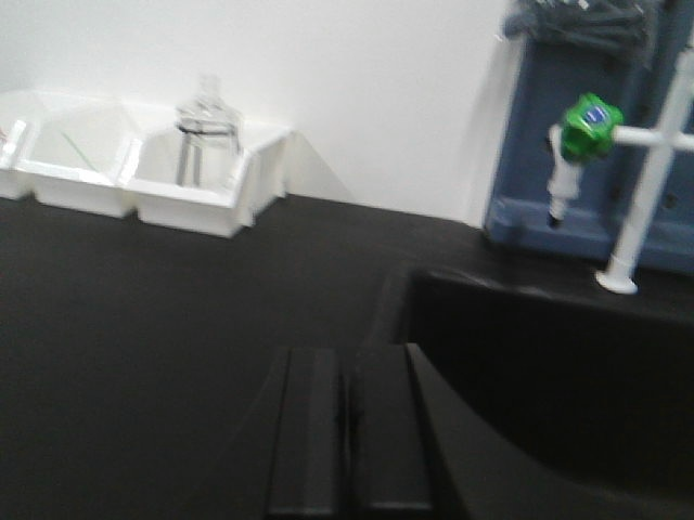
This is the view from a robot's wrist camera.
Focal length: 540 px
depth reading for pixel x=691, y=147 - 56.5 cm
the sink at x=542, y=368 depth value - 63.7 cm
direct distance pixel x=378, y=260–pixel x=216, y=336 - 24.3 cm
